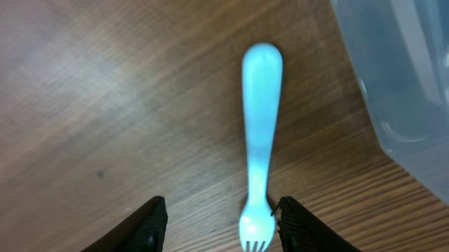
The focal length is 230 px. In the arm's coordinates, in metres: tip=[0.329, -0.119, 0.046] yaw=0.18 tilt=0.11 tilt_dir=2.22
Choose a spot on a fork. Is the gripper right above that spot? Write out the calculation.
Fork: pixel (262, 58)
Where the gripper would land: (227, 146)
Error right in the picture ~ 0.017 m
Error up in the picture ~ 0.057 m
Picture right, in the arm's axes = (cos(yaw), sin(yaw)) = (cos(0.18), sin(0.18)) = (0.984, 0.179)
Picture up, in the arm's axes = (-sin(yaw), cos(yaw)) = (-0.179, 0.984)
Move = error right * picture right + error up * picture up = 0.017 * (0.984, 0.179) + 0.057 * (-0.179, 0.984) = (0.007, 0.059) m
New position = tip + move = (0.329, -0.119) + (0.007, 0.059) = (0.336, -0.060) m
Distance to move = sqrt(0.007**2 + 0.059**2) = 0.059 m
Lined up (within 0.02 m)? 0.059 >= 0.02, so no
